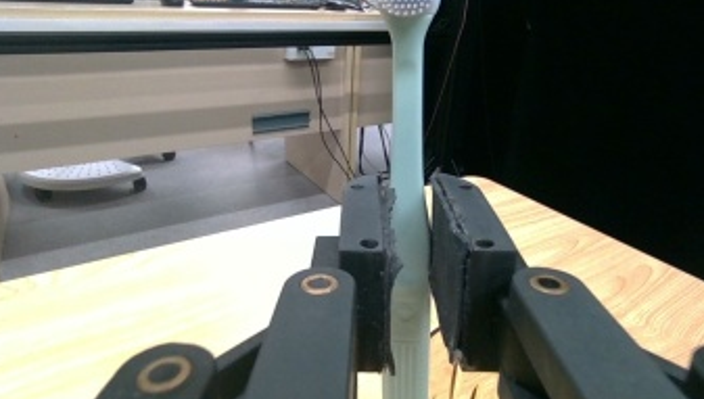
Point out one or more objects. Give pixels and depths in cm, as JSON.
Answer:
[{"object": "handle", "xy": [406, 251], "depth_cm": 10.1}]

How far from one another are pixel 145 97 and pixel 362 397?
131.5cm

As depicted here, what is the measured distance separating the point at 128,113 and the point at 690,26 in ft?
4.874

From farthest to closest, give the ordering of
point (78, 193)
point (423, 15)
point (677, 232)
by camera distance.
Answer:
1. point (78, 193)
2. point (677, 232)
3. point (423, 15)

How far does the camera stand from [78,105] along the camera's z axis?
1.278 metres

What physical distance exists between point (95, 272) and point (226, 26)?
90.0 cm

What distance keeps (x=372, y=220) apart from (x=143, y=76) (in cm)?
143.0

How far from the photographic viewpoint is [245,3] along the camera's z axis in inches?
61.40

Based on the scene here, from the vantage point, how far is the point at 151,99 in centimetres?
136.6

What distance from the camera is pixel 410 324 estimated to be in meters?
0.102

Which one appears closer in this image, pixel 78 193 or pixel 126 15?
pixel 126 15

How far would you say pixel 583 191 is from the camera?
4.379ft

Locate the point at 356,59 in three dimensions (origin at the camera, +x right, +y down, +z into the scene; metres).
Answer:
(0.016, -0.498, 1.602)

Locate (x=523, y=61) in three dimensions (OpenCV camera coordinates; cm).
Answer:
(56.1, -45.1, 145.6)

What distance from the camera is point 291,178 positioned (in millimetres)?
2137

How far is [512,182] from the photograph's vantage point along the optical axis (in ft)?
5.222

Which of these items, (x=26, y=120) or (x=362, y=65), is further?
(x=362, y=65)

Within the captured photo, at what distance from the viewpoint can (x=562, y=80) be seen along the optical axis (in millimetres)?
1329
